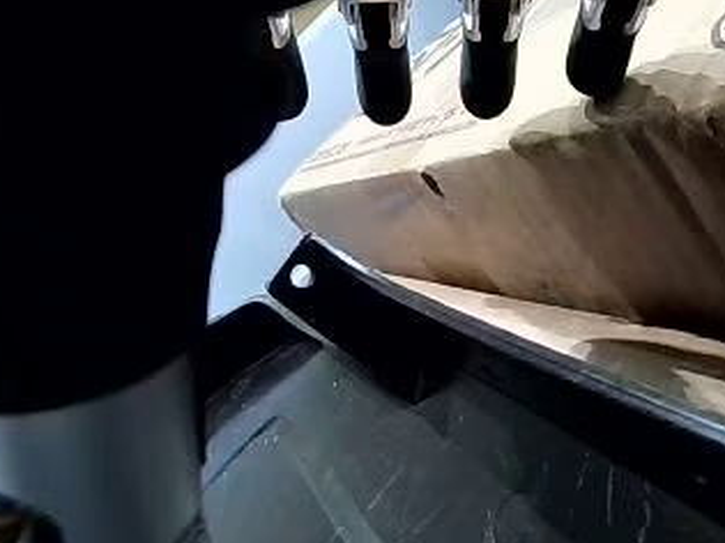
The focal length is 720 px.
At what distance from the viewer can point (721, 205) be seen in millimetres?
121

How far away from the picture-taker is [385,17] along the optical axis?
13.4 cm

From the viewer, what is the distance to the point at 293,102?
0.302 ft

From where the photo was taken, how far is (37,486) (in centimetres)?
7.2

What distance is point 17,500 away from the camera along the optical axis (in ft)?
0.240

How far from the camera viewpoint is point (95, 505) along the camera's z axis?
73 millimetres

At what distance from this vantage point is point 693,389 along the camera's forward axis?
0.126m

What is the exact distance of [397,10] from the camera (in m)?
0.134

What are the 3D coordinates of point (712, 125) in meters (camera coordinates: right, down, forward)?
(0.056, -0.023, 0.109)

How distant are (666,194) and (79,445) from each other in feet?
0.347

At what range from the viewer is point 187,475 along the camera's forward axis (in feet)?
0.271

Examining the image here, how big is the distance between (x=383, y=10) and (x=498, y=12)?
0.85 inches

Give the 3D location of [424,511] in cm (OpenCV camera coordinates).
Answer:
(1.6, 6.0, 18.5)

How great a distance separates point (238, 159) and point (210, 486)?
0.691 feet

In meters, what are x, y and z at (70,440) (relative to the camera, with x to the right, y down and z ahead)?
(-0.025, 0.015, 0.069)
